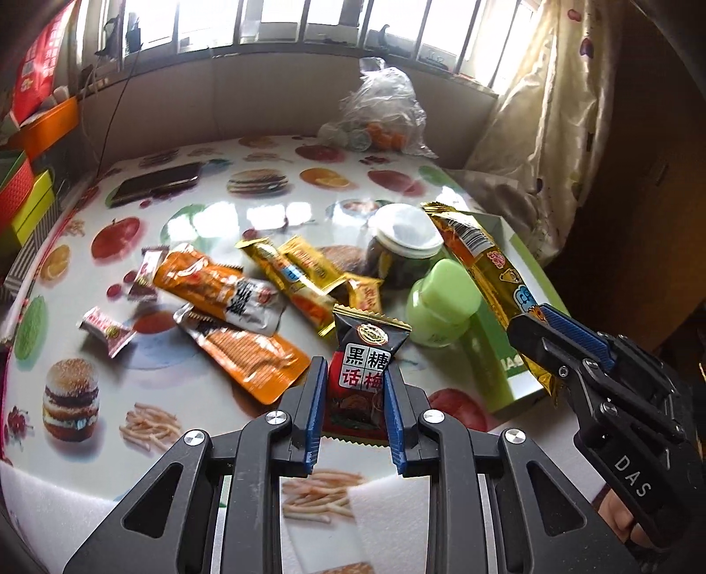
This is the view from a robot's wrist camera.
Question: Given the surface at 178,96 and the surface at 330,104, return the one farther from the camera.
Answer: the surface at 330,104

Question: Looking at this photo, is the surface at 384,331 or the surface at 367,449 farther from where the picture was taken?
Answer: the surface at 367,449

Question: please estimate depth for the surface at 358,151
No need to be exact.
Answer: roughly 20 inches

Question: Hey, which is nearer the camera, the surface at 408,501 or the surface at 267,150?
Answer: the surface at 408,501

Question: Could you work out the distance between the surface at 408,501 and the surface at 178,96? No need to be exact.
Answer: roughly 29 inches

